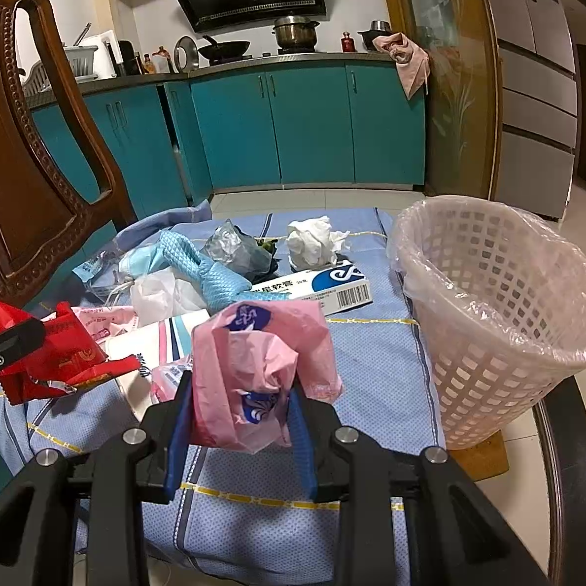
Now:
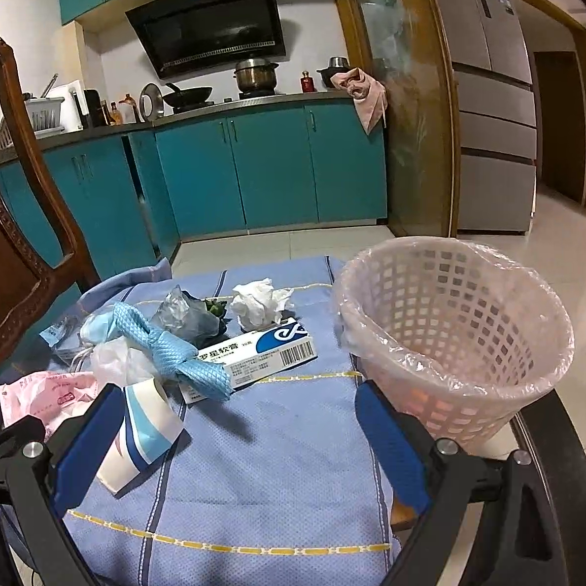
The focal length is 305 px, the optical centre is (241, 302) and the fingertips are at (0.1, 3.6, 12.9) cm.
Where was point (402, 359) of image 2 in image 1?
[467, 306]
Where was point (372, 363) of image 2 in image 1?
[431, 311]
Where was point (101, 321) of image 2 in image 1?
[143, 254]
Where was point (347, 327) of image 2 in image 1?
[408, 272]
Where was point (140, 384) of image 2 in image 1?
[190, 316]
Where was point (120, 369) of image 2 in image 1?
[165, 301]
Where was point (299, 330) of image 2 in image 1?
[356, 272]
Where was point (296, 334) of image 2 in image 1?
[353, 276]
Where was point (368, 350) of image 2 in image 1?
[431, 295]
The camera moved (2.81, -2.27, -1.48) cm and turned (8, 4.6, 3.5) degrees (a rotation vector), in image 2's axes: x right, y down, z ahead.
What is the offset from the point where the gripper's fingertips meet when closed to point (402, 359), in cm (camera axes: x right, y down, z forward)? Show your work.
Match in image 1: (467, 306)
Lens distortion: too large to triangulate
Depth by eye: about 19.5 cm
Right of the camera: about 11.6 cm
Down from the camera: about 4.1 cm
From the fingertips = (right, down, depth) - fingertips = (11.6, 4.1, 19.5) - (0.1, 3.6, 12.9) = (11.5, 0.5, 6.6) cm
Between the fingers? no
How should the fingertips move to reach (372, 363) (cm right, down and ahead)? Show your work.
Match in image 1: (431, 311)
Lens distortion: too large to triangulate
Depth by eye: about 24.4 cm
Right of the camera: about 11.4 cm
Down from the camera: about 5.4 cm
From the fingertips = (right, down, depth) - fingertips = (11.4, 5.4, 24.4) - (0.1, 3.6, 12.9) = (11.3, 1.8, 11.5) cm
Between the fingers? no
